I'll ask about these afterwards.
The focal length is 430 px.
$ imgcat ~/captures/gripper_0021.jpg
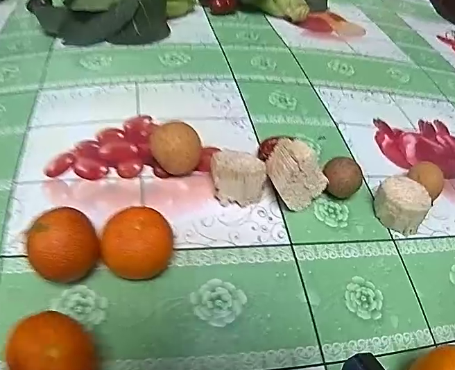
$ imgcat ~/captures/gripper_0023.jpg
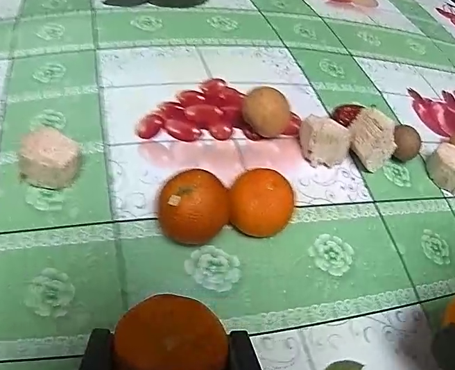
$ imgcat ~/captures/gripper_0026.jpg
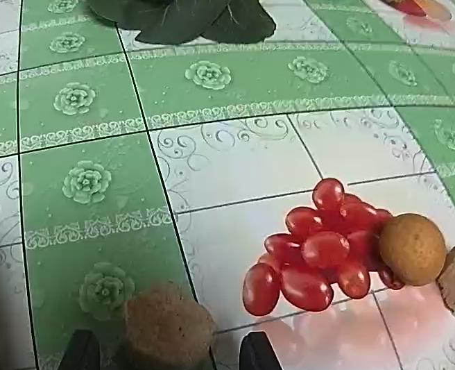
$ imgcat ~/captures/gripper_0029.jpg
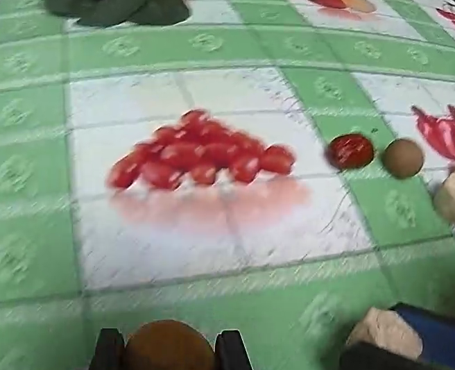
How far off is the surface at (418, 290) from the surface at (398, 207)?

49 mm

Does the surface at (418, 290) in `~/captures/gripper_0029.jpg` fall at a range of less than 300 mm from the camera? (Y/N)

Y

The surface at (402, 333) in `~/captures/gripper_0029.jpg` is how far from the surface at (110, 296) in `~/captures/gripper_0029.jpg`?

114 mm

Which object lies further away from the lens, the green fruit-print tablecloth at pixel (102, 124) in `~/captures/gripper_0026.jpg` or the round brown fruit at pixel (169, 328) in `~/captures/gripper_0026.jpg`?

the green fruit-print tablecloth

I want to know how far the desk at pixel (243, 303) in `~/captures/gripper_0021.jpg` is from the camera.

175 mm

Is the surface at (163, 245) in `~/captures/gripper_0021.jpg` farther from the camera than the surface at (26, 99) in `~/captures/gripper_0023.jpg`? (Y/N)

N

